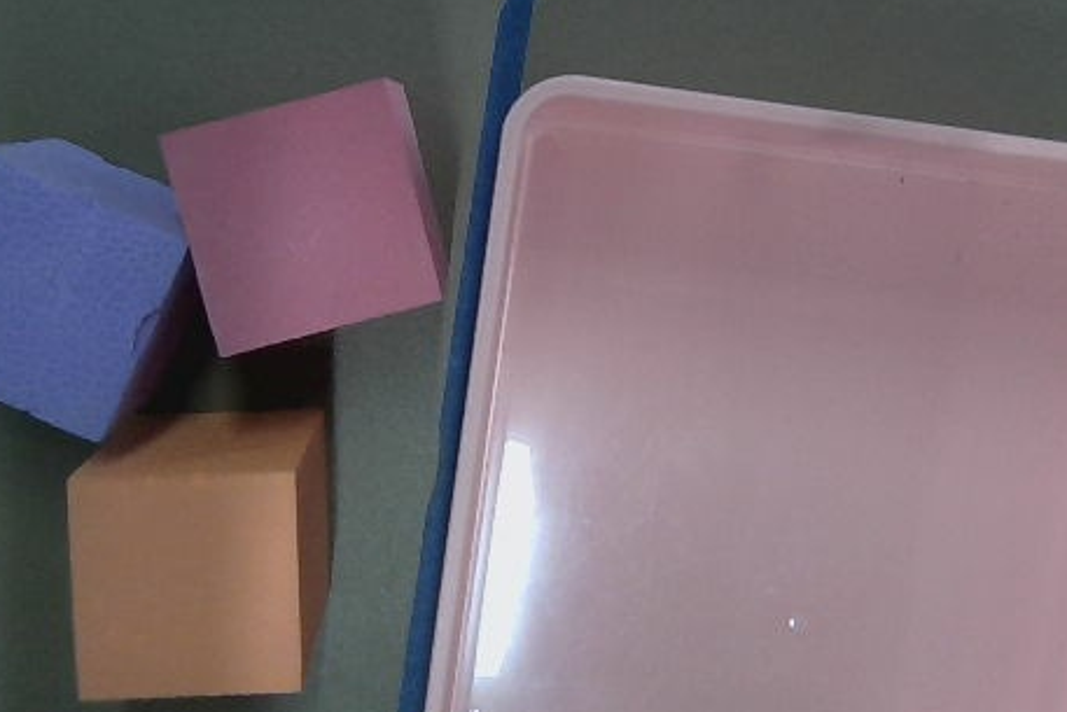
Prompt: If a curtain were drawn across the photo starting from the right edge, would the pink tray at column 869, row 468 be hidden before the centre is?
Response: yes

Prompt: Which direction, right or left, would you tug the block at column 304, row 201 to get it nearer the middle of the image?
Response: right

